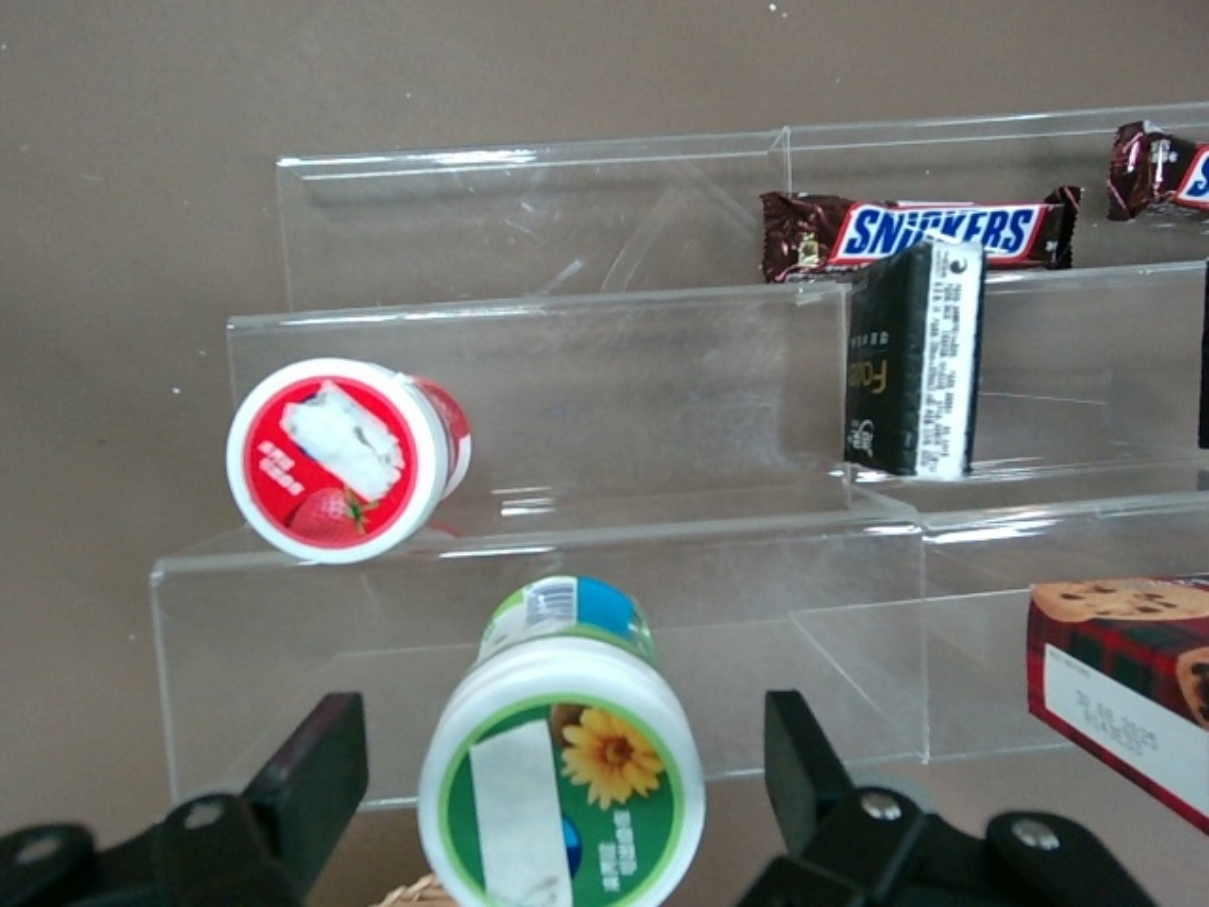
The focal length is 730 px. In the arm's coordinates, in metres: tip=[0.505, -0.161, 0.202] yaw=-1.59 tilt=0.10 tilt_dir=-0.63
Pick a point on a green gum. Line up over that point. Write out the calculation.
Green gum: at (565, 766)
Spot straight below the gripper: (567, 704)
Offset right in the image ≈ 0.000 m
Offset up in the image ≈ -0.003 m
Image right, in the arm's axes = (cos(yaw), sin(yaw)) = (cos(-1.59), sin(-1.59)) = (-0.019, -1.000)
Image up, in the arm's axes = (-sin(yaw), cos(yaw)) = (1.000, -0.019)
Move = offset right · image right + offset up · image up = 0.000 · (-0.019, -1.000) + (-0.003) · (1.000, -0.019) = (-0.003, 0.000) m
Target = tip + move = (0.505, -0.161) + (-0.003, 0.000) = (0.502, -0.161) m
Length of the move = √((-0.003)² + 0.000²) = 0.003 m
Lined up to begin with (within 0.02 m)? 0.003 < 0.02, so yes
